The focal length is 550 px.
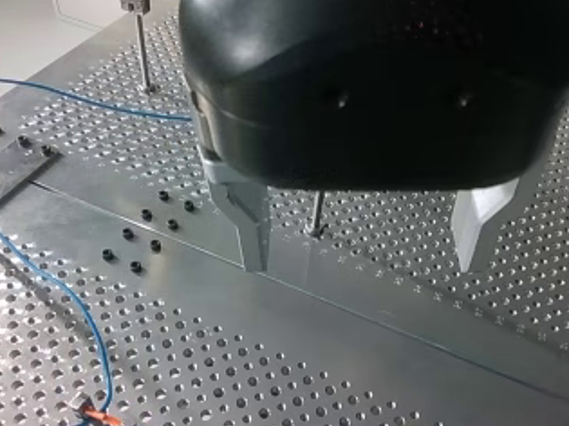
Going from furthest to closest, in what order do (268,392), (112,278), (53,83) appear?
1. (53,83)
2. (112,278)
3. (268,392)

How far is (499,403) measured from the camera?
44.7cm

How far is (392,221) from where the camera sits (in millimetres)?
585

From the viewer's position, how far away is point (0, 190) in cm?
57.1

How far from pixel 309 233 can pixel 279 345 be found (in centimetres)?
13.5

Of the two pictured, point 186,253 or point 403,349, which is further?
point 186,253

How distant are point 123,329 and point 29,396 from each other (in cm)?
8.3

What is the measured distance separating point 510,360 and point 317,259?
20.0 cm

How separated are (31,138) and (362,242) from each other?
1.262 ft

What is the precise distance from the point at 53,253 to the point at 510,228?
1.531 ft

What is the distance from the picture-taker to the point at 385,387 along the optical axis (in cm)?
45.1

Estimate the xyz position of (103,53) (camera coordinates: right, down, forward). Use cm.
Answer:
(-24.2, -21.5, 76.4)

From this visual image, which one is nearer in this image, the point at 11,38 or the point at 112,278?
the point at 112,278

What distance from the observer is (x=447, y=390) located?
452 mm

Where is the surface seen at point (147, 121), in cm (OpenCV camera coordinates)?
(-16.3, -10.9, 67.2)

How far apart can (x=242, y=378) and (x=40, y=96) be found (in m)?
0.447

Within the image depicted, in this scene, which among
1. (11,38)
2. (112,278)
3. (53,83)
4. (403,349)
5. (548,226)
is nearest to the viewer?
(403,349)

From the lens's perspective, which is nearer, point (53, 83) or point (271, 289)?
point (271, 289)

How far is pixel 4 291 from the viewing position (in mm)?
495

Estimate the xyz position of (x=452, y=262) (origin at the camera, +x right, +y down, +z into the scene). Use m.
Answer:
(0.171, 0.051, 0.550)

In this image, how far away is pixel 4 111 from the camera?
66.6 centimetres

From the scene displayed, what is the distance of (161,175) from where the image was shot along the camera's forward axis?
0.609 m

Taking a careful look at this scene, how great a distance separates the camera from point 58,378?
0.443 m
